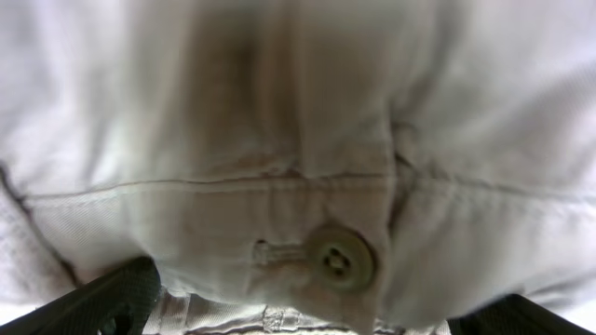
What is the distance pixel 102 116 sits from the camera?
0.075 metres

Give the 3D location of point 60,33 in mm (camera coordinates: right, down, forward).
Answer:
(-54, -30, 67)

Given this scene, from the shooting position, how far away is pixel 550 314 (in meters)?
0.062

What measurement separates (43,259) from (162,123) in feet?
0.184

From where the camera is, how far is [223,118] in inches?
2.95

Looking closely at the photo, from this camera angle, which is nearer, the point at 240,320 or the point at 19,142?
the point at 19,142

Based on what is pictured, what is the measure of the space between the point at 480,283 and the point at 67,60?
0.118 metres

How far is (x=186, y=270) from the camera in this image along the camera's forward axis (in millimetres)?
87

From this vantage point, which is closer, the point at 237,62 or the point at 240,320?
the point at 237,62

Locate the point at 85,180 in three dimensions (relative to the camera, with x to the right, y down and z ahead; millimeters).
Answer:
(-58, 3, 81)

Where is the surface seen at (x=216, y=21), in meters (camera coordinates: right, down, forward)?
(-0.018, -0.032, 0.066)

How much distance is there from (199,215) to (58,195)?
0.040 m

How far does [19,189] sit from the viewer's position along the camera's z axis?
81mm

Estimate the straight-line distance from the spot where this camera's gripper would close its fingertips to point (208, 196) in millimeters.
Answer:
38

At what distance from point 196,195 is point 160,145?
1.6cm

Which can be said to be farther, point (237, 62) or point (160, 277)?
point (160, 277)

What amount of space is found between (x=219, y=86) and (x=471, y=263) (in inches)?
3.14

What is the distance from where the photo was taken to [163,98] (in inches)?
2.89

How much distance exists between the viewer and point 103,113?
75mm

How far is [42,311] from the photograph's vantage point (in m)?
0.060

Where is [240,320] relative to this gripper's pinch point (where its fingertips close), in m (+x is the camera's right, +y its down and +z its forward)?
(-0.018, 0.016, 0.003)

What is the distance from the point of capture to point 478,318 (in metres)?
0.077

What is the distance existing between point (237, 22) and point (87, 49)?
0.119 feet
